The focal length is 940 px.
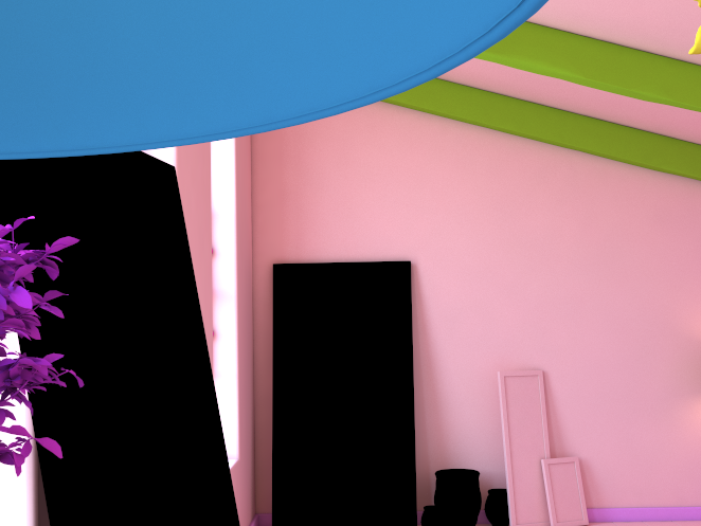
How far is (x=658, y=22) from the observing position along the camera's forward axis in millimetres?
5631

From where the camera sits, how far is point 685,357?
7830 mm

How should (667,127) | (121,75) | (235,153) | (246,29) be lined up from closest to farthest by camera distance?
(246,29) → (121,75) → (235,153) → (667,127)

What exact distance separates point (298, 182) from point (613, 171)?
8.73ft

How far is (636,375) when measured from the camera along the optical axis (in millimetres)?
7818

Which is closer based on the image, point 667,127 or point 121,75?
point 121,75

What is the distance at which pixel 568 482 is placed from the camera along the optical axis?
7.61 m

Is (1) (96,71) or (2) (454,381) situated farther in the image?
(2) (454,381)

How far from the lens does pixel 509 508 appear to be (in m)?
7.44

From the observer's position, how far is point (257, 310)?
7.87m

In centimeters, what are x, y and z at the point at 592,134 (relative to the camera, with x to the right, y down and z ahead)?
(201, -106, 783)

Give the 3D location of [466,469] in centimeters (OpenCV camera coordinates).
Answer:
(96, 170, 766)

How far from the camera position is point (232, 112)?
1.43 feet

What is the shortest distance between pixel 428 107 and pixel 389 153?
50cm

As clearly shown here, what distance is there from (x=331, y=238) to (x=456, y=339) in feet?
4.42

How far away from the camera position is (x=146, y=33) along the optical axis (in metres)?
0.46

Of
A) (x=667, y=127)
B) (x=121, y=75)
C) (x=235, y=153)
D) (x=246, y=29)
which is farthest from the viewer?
(x=667, y=127)

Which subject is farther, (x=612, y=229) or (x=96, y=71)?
(x=612, y=229)

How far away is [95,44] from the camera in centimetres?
47

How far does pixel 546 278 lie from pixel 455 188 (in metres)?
1.08

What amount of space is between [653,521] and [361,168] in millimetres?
3832

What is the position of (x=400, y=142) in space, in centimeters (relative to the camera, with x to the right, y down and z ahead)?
(42, -101, 797)

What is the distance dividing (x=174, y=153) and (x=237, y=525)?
2.03 meters
